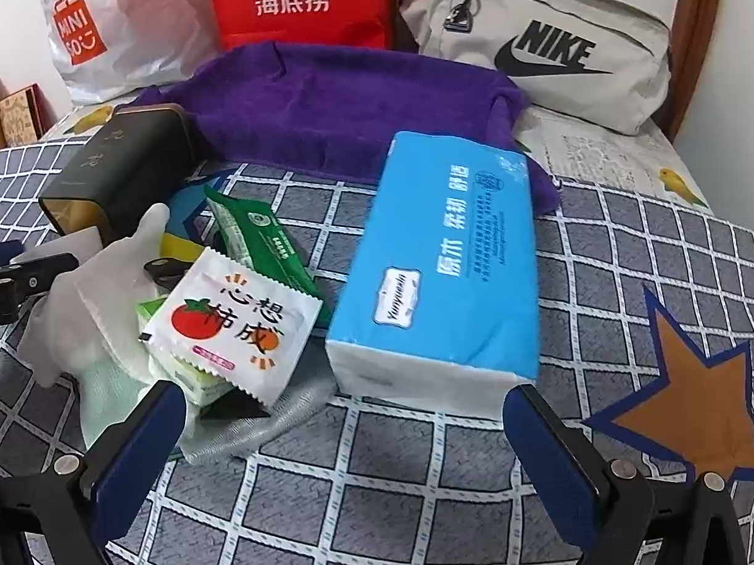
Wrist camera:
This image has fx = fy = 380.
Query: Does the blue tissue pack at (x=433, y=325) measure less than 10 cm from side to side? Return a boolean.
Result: true
